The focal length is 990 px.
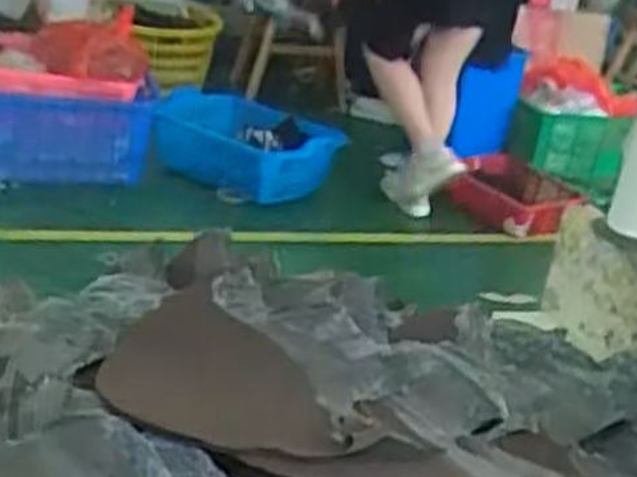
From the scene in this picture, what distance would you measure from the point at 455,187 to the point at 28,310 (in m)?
2.352

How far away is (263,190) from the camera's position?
2.881 meters

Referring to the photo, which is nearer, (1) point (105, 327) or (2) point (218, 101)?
(1) point (105, 327)

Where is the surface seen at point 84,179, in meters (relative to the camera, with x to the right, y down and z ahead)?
(-0.587, -0.148, 2.492)

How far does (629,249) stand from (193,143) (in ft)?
6.182

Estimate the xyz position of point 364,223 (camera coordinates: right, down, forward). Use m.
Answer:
(0.136, -0.045, 2.934)

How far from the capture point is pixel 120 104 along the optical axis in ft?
7.842

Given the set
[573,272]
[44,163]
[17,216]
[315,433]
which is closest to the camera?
[315,433]

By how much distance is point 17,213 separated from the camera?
2766mm

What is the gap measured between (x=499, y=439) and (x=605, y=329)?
195mm

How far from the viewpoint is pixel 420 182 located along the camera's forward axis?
2906mm

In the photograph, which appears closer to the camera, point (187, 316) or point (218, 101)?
point (187, 316)

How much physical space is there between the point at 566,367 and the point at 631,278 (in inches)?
3.64

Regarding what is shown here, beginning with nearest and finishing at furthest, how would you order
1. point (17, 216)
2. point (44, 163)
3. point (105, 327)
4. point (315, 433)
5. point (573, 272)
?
point (315, 433)
point (105, 327)
point (573, 272)
point (44, 163)
point (17, 216)

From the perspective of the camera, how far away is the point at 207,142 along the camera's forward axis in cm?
254.5

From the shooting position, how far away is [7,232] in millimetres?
2164

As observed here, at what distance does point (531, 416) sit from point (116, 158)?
194.0cm

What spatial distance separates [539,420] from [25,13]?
1.981 m

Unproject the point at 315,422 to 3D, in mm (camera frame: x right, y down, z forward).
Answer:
(-2, 98, 529)

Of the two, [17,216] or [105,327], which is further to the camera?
[17,216]

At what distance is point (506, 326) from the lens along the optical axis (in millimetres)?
724

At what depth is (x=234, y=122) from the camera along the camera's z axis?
101.51 inches

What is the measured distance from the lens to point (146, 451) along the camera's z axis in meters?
0.490
